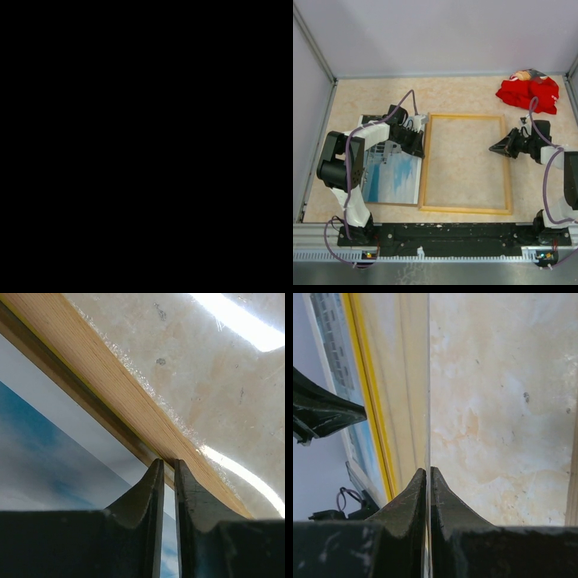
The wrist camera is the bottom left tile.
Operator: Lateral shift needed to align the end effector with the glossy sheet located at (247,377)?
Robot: 5.5 cm right
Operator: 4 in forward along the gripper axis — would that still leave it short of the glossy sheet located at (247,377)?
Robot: No
